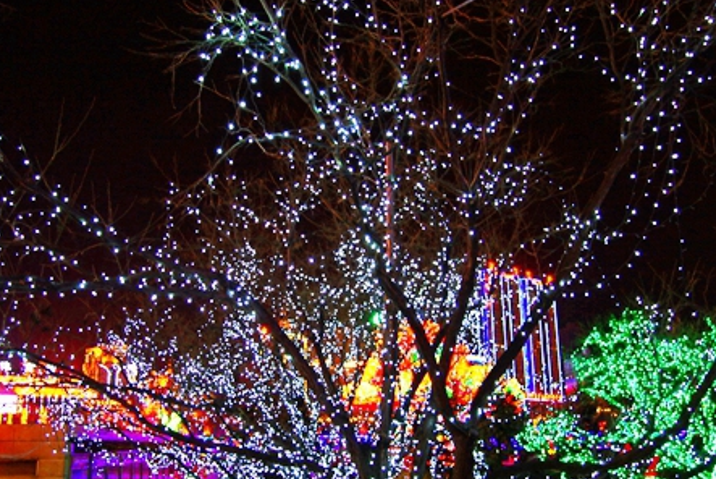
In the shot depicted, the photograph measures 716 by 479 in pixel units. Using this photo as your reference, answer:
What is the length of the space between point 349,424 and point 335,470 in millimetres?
1555

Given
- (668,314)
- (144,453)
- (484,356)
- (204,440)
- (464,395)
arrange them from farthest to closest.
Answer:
(484,356) → (464,395) → (144,453) → (668,314) → (204,440)

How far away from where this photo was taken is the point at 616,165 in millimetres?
6506

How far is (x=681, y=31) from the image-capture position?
20.8 ft

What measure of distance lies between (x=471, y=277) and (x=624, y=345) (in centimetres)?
1752

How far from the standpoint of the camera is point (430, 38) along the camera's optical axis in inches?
247

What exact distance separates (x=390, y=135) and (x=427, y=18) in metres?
0.93

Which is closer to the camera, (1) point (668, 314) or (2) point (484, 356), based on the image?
(1) point (668, 314)

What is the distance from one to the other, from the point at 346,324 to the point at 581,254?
5646mm

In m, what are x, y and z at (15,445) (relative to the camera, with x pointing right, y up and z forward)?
(-8.89, -5.35, 21.87)

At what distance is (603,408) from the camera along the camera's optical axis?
71.7ft

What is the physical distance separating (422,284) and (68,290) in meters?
5.44

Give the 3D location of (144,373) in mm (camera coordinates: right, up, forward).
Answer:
(-4676, -2922, 18583)

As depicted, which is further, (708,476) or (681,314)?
(681,314)

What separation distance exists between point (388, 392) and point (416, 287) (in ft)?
12.3

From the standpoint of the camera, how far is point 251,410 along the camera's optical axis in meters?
13.2

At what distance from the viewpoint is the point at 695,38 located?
20.7 ft

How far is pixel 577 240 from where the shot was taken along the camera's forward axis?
21.7 ft

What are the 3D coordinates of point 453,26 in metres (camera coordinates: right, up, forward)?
(0.68, 1.52, 6.20)

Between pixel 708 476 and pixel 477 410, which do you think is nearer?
pixel 477 410

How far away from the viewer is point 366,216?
6.16 metres

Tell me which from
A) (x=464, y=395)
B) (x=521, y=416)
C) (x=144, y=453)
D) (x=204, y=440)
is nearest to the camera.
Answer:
(x=204, y=440)

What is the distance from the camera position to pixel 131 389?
587 centimetres
